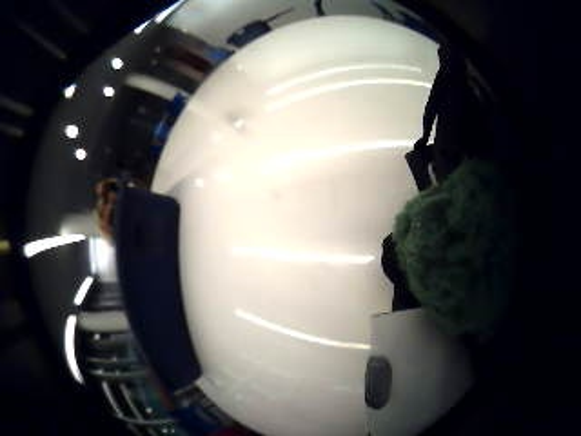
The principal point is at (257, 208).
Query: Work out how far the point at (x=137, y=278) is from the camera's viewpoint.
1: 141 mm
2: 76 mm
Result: 1
